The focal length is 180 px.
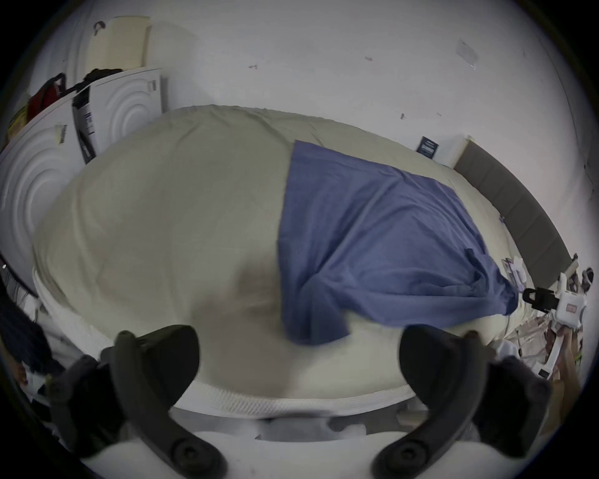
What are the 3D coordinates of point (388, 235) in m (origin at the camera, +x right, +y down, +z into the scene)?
(0.152, -0.008, 0.280)

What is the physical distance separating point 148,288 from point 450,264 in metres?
0.494

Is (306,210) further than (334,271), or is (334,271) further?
(306,210)

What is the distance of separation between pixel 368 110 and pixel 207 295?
1.238m

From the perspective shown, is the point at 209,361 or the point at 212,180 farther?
the point at 212,180

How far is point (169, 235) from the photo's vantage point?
0.667 feet

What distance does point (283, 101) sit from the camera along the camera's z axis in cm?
84.9

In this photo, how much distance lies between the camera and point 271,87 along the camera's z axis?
78.5 centimetres

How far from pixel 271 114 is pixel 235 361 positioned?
35.12 inches

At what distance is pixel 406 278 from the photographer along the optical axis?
23.3 cm

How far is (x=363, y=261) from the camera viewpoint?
0.238 meters

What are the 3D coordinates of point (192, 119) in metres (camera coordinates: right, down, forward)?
(-0.442, -0.496, 0.529)

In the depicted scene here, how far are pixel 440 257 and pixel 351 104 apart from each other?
1039 millimetres

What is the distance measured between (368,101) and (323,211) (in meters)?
1.043

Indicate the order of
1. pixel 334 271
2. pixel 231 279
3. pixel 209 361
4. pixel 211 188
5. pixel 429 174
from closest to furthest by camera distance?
pixel 209 361, pixel 231 279, pixel 334 271, pixel 211 188, pixel 429 174

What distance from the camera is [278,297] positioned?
0.623ft

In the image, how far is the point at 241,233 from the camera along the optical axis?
22.9 cm

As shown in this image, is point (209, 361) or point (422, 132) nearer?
point (209, 361)

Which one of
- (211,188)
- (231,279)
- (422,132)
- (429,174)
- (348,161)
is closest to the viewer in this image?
(231,279)

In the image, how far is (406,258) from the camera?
0.255 metres

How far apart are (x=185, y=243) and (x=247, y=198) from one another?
119mm

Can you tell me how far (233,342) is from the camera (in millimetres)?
150

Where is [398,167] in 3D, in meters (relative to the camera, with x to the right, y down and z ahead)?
(0.354, -0.258, 0.536)
